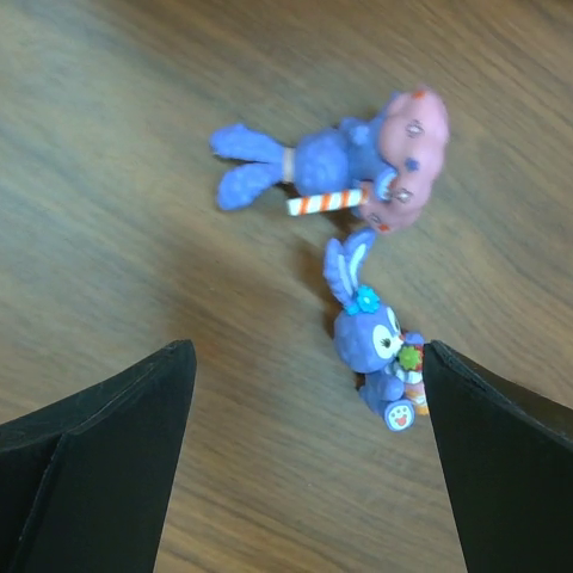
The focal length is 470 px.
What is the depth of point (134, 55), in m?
0.198
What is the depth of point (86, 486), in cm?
7.9
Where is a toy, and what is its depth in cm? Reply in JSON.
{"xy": [387, 155], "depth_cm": 16.7}
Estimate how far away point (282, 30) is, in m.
0.206
